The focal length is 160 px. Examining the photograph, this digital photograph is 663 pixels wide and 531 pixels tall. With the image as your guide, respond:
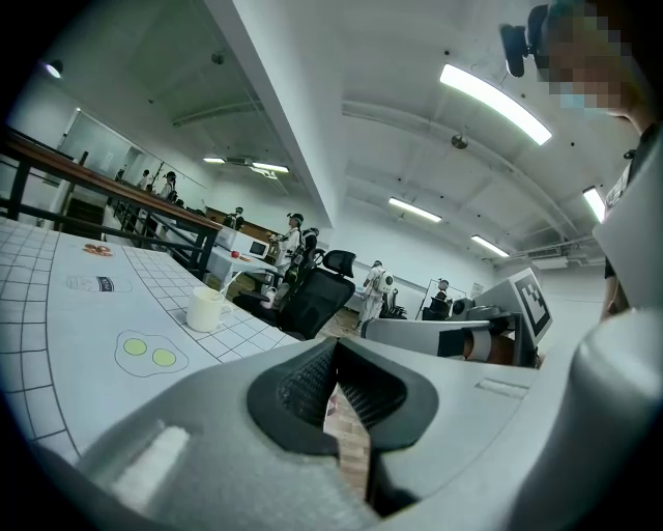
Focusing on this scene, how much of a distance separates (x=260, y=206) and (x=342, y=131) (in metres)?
3.70

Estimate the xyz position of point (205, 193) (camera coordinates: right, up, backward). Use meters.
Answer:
(-5.122, 2.791, -4.942)

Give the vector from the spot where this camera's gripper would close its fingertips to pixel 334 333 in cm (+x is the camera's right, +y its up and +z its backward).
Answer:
(-0.1, -115.1, -243.6)

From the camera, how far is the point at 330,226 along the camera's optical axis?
4371mm

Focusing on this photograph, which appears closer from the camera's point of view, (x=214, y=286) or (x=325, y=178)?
(x=214, y=286)

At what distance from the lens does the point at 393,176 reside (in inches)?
125.69

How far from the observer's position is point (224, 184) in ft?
16.61

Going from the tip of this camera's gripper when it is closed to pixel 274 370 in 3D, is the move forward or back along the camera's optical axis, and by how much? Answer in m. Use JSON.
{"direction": "back", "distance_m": 0.043}

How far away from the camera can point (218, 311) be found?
1.075 feet

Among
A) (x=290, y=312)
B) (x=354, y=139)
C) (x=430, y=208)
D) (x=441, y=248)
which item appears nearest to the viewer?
(x=290, y=312)

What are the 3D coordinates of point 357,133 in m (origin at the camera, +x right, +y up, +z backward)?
(0.444, 2.385, -2.379)

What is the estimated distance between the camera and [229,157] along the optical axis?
4.07 metres

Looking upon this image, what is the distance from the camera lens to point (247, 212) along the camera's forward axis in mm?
4869

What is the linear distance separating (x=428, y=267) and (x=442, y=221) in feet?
4.36

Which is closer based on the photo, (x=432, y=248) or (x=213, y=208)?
(x=432, y=248)

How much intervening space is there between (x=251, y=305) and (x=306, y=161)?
177.5cm

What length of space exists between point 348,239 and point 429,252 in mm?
2371

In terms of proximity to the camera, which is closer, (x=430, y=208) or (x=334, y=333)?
(x=334, y=333)

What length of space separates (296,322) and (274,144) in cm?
429.2

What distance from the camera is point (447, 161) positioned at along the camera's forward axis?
2.11m

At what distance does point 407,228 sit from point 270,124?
14.132 feet

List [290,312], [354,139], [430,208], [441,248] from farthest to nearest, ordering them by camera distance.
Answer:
[441,248], [430,208], [354,139], [290,312]

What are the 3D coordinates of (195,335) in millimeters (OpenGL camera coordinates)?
(-323, -169, -276)

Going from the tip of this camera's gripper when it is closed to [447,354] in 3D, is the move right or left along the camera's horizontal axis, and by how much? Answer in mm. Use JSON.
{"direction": "right", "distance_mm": 75}

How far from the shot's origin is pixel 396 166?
2848 millimetres

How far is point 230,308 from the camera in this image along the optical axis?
485 mm

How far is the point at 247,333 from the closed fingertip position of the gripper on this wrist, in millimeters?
416
